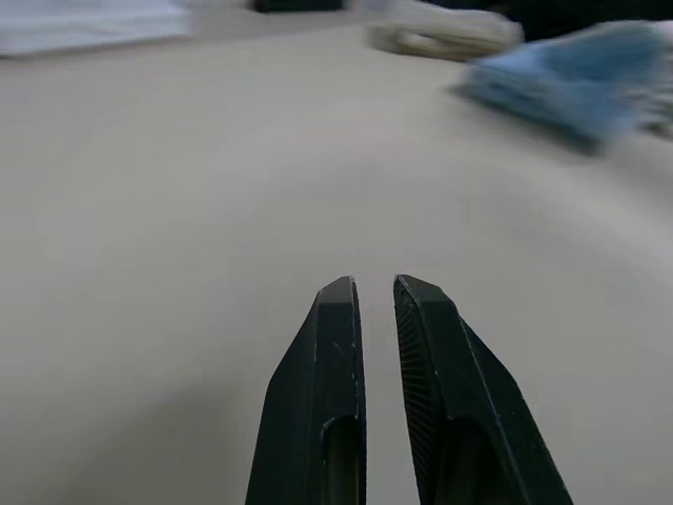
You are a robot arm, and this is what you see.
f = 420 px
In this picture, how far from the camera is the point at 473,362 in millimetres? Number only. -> 66
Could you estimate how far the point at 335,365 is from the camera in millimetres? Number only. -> 65
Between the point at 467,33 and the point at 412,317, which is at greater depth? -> point at 467,33
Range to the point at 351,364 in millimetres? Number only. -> 65
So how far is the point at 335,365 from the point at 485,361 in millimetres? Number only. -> 24
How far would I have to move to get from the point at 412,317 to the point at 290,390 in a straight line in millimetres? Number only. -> 27
